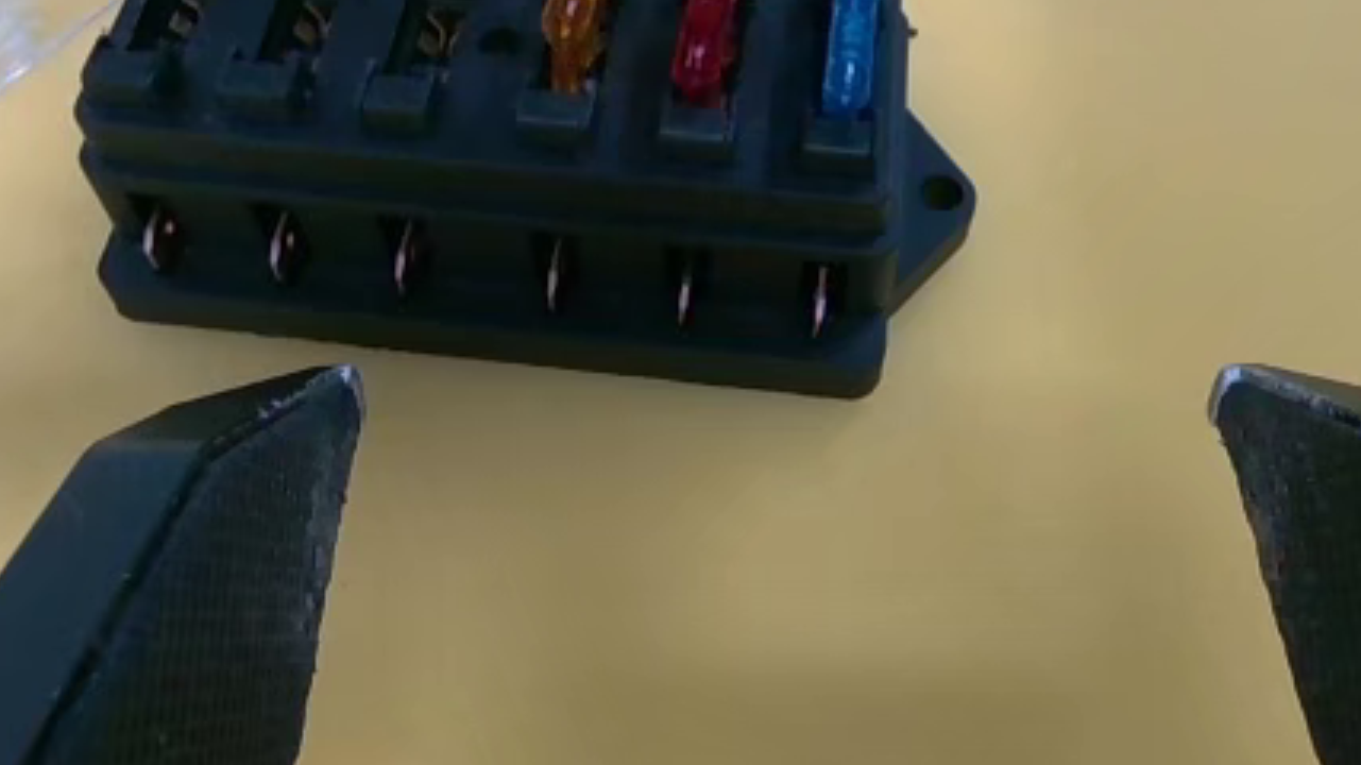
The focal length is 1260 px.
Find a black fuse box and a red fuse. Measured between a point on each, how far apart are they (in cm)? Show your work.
Black fuse box: pixel (333, 151), depth ~ 13.4 cm
Red fuse: pixel (709, 43), depth ~ 13.4 cm
Gap across the image ~ 4.2 cm
Depth gap = 13.4 - 13.4 = 0.0 cm
Straight-line distance = sqrt(gap across the image**2 + depth gap**2) = sqrt(4.2**2 + 0.0**2) = 4.2 cm
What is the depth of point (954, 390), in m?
0.14
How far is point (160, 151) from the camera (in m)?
0.14
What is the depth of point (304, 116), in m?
0.14
